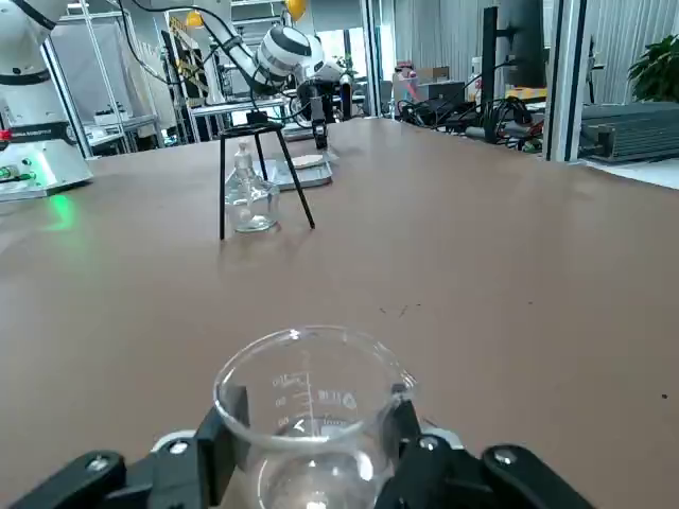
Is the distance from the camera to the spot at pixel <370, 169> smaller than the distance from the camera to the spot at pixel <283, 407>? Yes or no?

No

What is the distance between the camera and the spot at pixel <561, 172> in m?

Approximately 0.633 m.

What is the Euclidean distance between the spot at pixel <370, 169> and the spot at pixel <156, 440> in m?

The distance is about 0.664 m.

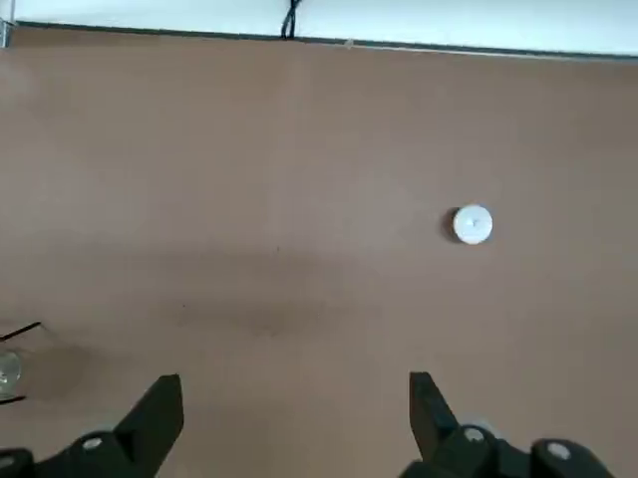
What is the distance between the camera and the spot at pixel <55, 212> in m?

Approximately 0.577 m.

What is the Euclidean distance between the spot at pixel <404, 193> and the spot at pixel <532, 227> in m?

The distance is about 0.189 m.

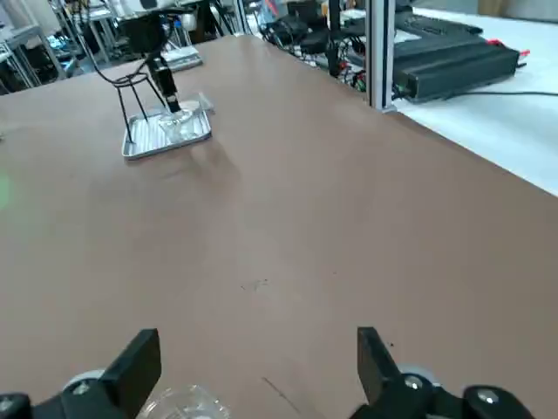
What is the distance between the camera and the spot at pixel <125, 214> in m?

Approximately 0.564 m.

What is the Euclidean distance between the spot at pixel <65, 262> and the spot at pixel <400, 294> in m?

The distance is about 0.461 m.

